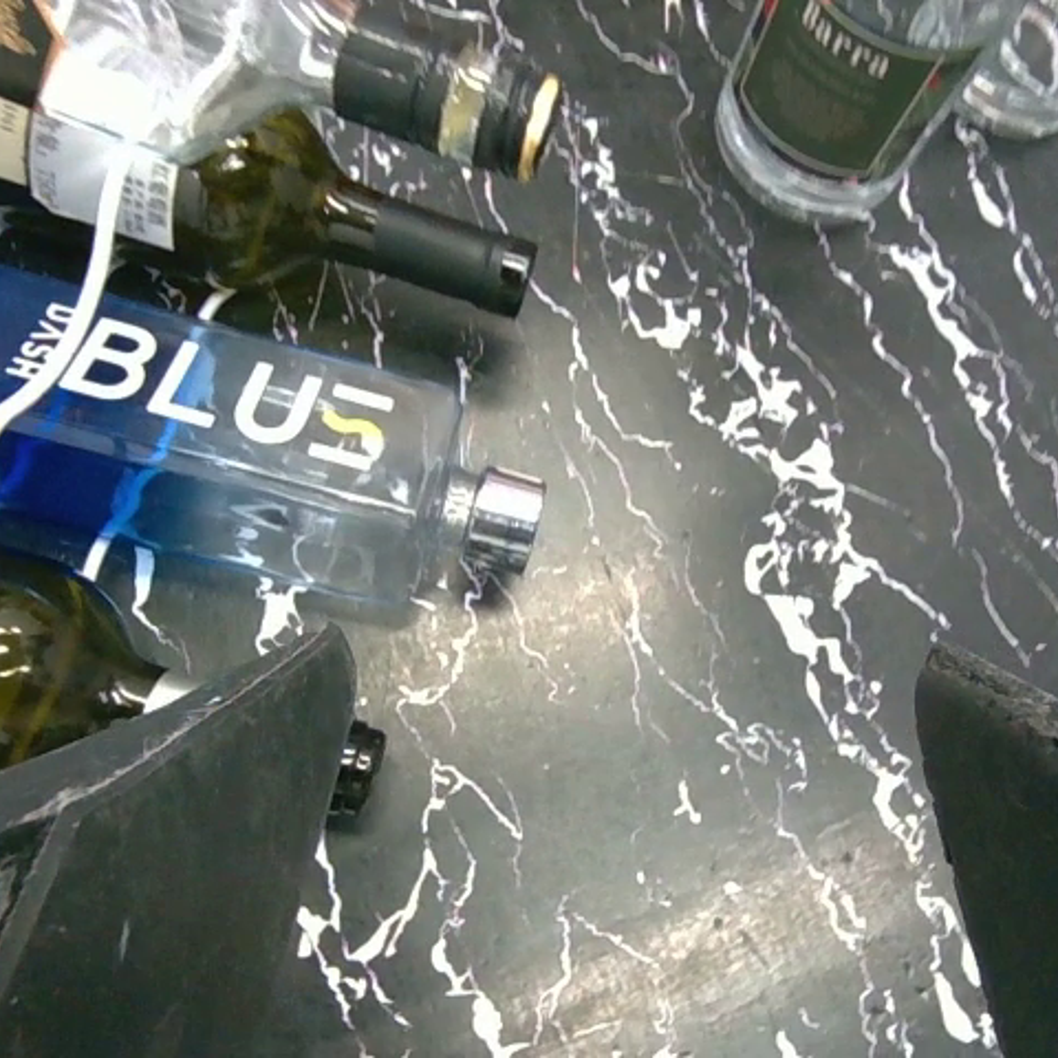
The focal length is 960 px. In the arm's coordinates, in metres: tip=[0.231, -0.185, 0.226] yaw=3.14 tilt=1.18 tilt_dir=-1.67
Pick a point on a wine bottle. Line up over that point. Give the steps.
Wine bottle: at (31, 673)
Going straight down, the gripper lands at: (506, 752)
Error right in the picture ≈ -0.140 m
Error up in the picture ≈ 0.015 m
Picture right, in the arm's axes = (cos(yaw), sin(yaw)) = (cos(3.14), sin(3.14)) = (-1.000, 0.002)
Picture up, in the arm's axes = (-sin(yaw), cos(yaw)) = (-0.002, -1.000)
Move = error right × picture right + error up × picture up = -0.140 × (-1.000, 0.002) + 0.015 × (-0.002, -1.000) = (0.140, -0.015) m
New position = tip + move = (0.231, -0.185) + (0.140, -0.015) = (0.371, -0.200) m
Length of the move = √(0.140² + (-0.015)²) = 0.141 m
Lined up to begin with (within 0.02 m)? 0.141 ≥ 0.02, so no
